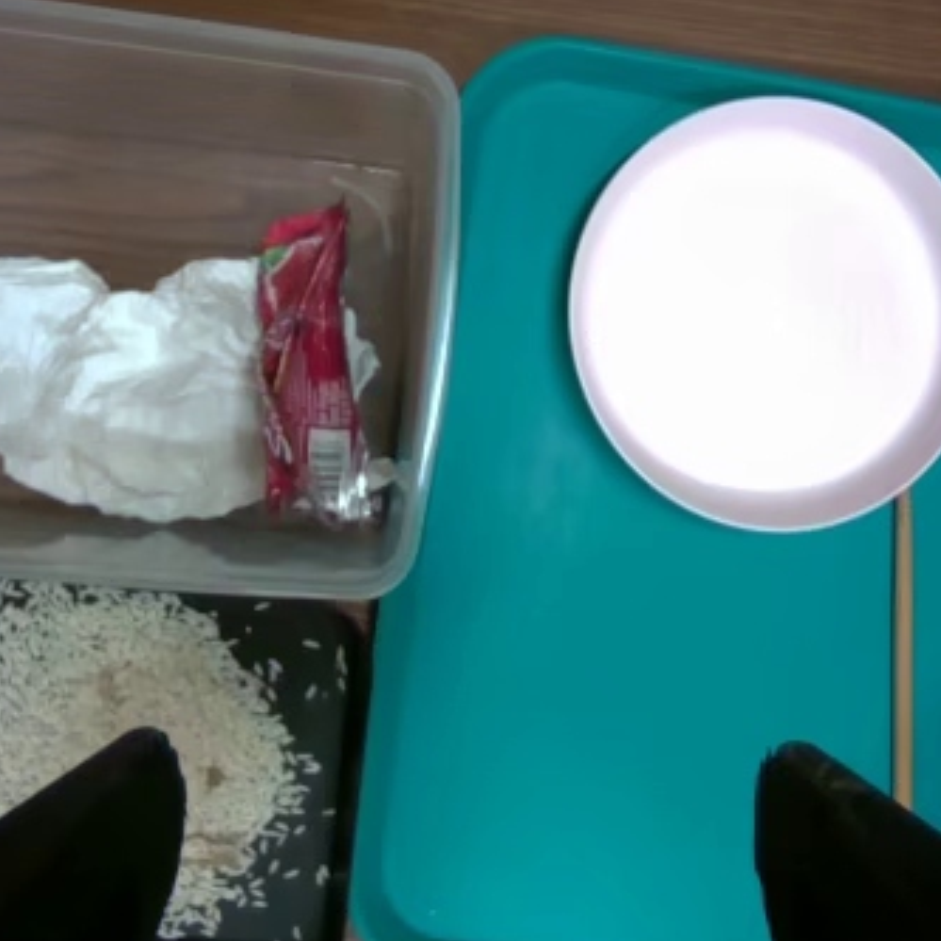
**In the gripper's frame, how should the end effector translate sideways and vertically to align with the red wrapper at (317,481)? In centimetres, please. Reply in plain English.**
To line the gripper up with the red wrapper at (317,481) in its own frame, it should move 6 centimetres left and 10 centimetres down.

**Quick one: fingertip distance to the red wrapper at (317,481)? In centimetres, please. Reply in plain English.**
From the fingertips, the distance to the red wrapper at (317,481) comes to 27 centimetres.

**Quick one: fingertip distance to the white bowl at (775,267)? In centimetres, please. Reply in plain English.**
From the fingertips, the distance to the white bowl at (775,267) comes to 37 centimetres.

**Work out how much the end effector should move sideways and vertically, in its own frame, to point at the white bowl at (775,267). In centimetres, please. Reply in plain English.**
The alignment correction needed for the white bowl at (775,267) in the tool frame is 14 centimetres right and 4 centimetres down.

